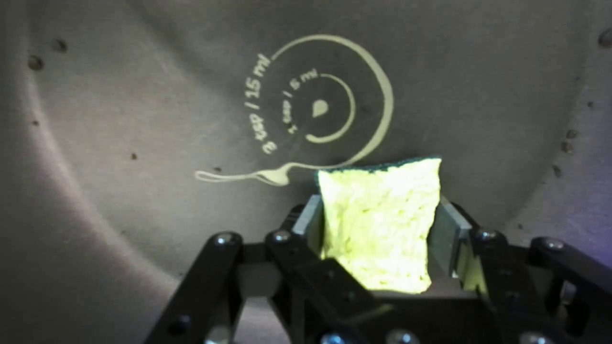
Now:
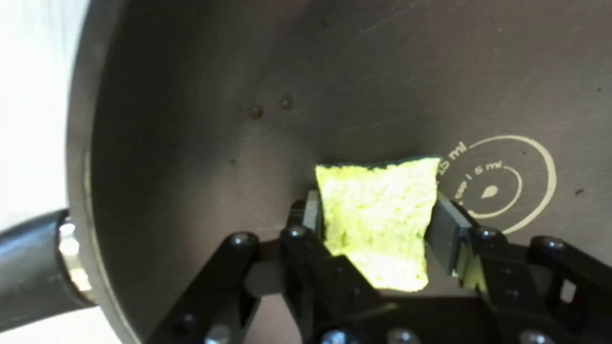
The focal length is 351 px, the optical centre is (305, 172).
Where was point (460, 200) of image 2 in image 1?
[290, 123]
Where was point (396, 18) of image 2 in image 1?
out of view
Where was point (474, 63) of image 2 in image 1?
out of view
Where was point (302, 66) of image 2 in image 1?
[58, 2]
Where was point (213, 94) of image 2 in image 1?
out of view
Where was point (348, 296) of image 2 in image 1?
on the gripper
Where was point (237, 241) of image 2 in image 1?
on the gripper
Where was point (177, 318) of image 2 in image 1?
on the gripper
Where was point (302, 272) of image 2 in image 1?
on the gripper
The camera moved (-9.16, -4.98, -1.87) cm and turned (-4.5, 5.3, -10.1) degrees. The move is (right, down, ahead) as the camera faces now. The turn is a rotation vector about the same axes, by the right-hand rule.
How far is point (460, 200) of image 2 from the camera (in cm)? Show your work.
Same point in image 1: (290, 123)
Lens distortion: small
Without the rotation = (290, 123) rotated by (4.5, -5.3, 10.1) degrees = (268, 89)
Parallax in x = 268 - 460 = -192 px
Pixels from centre = 268 - 305 = -37 px
Depth = (focal length · move right - pixels from centre · move ahead) / parallax = (351 · (-9.16) - (-37) · (-1.87)) / (-192) = (-3215.16 - 69.19) / (-192) = -3284.35 / (-192) = 17.1 cm
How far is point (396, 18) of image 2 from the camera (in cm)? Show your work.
Same point in image 1: out of view, so can't triangulate
Estimated depth ≈ 13.1 cm
